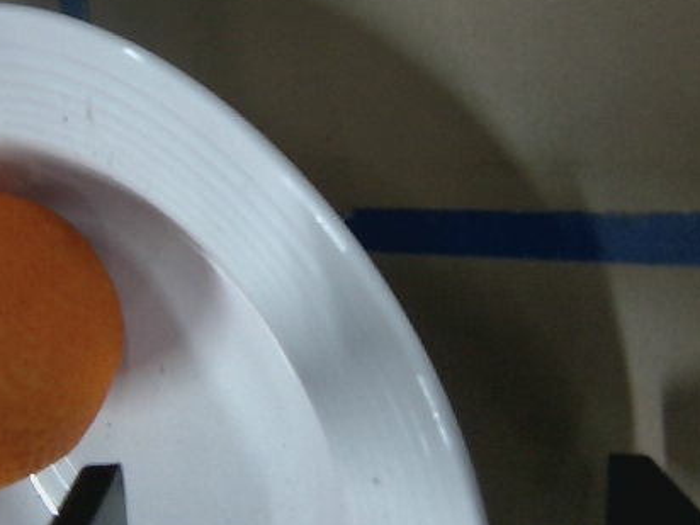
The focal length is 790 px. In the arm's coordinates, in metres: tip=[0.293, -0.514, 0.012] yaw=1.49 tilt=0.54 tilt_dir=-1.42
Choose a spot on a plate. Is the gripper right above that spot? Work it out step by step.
Plate: pixel (277, 425)
Spot straight below the gripper: (360, 476)
Error right in the picture ≈ -0.027 m
Error up in the picture ≈ -0.001 m
Picture right, in the arm's axes = (cos(yaw), sin(yaw)) = (cos(1.49), sin(1.49)) = (0.081, 0.997)
Picture up, in the arm's axes = (-sin(yaw), cos(yaw)) = (-0.997, 0.081)
Move = error right · picture right + error up · picture up = -0.027 · (0.081, 0.997) + (-0.001) · (-0.997, 0.081) = (-0.001, -0.027) m
New position = tip + move = (0.293, -0.514) + (-0.001, -0.027) = (0.292, -0.541) m
Length of the move = √((-0.001)² + (-0.027)²) = 0.027 m
Lined up (within 0.02 m)? 0.027 ≥ 0.02, so no
